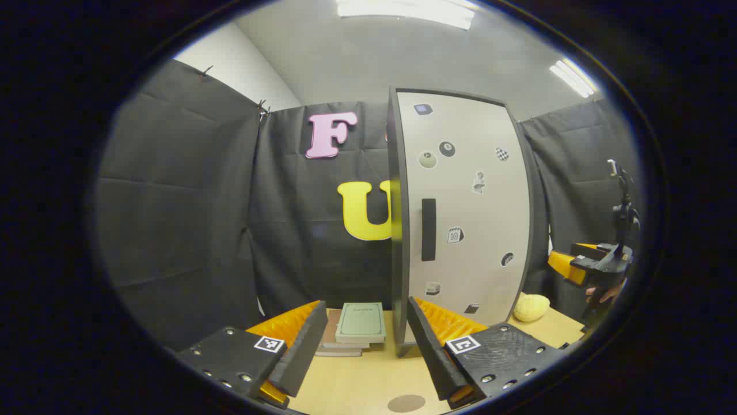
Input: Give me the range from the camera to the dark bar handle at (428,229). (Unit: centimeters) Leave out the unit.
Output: 35.6
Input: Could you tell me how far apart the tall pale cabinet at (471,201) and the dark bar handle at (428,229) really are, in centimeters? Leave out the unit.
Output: 14.5
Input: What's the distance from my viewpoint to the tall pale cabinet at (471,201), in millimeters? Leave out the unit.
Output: 388
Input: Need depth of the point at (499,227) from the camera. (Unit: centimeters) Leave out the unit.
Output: 38.3
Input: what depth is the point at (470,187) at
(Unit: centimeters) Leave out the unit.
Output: 39.0
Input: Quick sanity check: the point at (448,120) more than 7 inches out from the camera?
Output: yes
